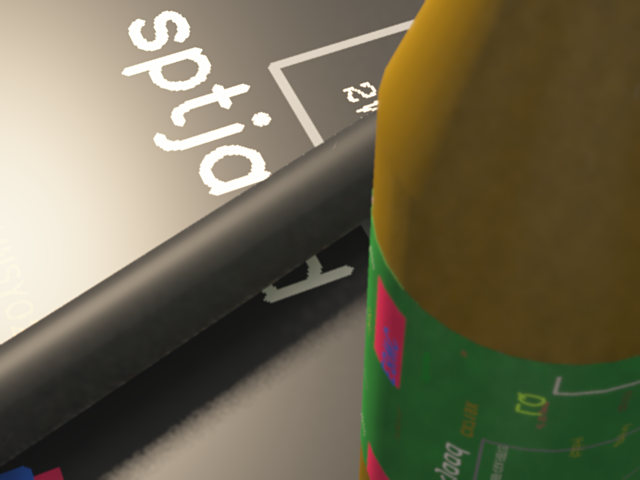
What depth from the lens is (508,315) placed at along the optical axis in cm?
18.0

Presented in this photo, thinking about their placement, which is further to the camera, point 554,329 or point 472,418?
point 472,418

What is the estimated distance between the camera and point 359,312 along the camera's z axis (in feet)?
1.09

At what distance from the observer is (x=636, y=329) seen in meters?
0.18

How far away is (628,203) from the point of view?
0.16 metres

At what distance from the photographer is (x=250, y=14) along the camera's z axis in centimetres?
40.6

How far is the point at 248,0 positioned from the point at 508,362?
0.25m

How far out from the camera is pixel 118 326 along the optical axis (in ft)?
0.99

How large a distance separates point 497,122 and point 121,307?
0.16m

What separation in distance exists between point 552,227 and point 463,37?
0.03 metres

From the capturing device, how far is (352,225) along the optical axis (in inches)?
13.25

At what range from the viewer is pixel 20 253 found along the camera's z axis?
34.5cm

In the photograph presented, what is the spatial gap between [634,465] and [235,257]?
125 mm

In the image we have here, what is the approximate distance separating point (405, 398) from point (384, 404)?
1.2 centimetres

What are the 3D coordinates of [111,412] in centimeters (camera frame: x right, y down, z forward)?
(-5.3, 4.4, 31.3)

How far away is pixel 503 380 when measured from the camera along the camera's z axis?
193 mm

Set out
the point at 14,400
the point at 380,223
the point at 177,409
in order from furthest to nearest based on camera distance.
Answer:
1. the point at 177,409
2. the point at 14,400
3. the point at 380,223

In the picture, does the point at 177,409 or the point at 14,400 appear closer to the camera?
the point at 14,400

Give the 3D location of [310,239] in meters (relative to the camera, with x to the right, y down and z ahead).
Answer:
(-0.002, 0.000, 0.326)

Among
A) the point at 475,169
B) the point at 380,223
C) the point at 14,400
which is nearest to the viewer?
the point at 475,169

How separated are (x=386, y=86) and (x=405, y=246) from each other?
0.02 metres

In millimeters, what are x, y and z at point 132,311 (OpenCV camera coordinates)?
(-46, 17, 303)

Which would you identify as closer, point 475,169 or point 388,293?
point 475,169
